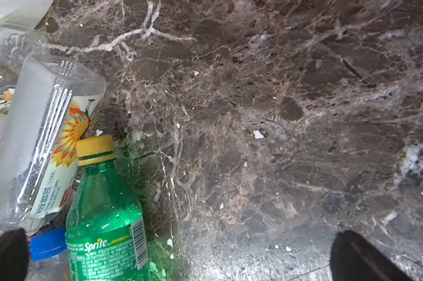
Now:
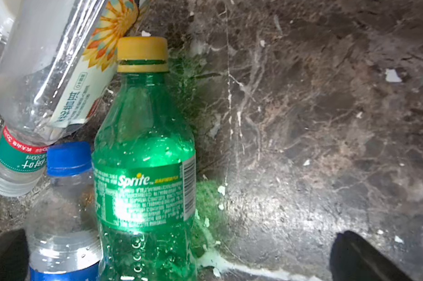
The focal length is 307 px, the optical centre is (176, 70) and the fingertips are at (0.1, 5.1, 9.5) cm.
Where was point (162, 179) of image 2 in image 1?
[116, 240]
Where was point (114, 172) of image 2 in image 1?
[81, 242]
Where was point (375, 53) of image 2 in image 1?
[245, 121]
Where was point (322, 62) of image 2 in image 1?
[217, 132]
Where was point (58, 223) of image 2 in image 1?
out of view
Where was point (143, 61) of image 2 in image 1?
[95, 154]
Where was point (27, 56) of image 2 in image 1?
[10, 166]
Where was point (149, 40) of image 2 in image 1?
[99, 138]
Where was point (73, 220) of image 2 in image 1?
out of view
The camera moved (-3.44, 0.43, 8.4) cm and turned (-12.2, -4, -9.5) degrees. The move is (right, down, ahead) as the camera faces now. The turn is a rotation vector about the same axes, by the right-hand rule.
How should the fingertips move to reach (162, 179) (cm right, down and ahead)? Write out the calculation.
Match in image 1: (116, 240)
Lens distortion: small
Corrected for the turn = (116, 240) rotated by (12.2, 4, 9.5) degrees = (123, 152)
Disparity in x = 123 − 162 = -39 px
Pixels from centre = 123 − 176 = -53 px
Depth = (focal length × move right − pixels from centre × move ahead) ÷ disparity = (307 × (-3.44) − (-53) × 8.4) ÷ (-39) = (-1056.08 − (-445.2)) ÷ (-39) = -610.88 ÷ (-39) = 15.7 cm
Right of the camera ≈ -0.7 cm
Down from the camera ≈ 5.2 cm
From the fingertips = (right, down, depth) − fingertips = (-0.7, 5.2, 15.7) − (0.1, 5.1, 9.5) = (-0.8, 0.1, 6.2) cm
Between the fingers? no
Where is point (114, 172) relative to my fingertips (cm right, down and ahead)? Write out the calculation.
Match in image 1: (81, 242)
Lens distortion: small, but non-square pixels can throw off triangulation
Depth by eye ≈ 16.3 cm
Right of the camera ≈ -3.3 cm
Down from the camera ≈ 5.0 cm
From the fingertips = (right, down, depth) − fingertips = (-3.3, 5.0, 16.3) − (0.1, 5.1, 9.5) = (-3.4, -0.1, 6.8) cm
Between the fingers? no
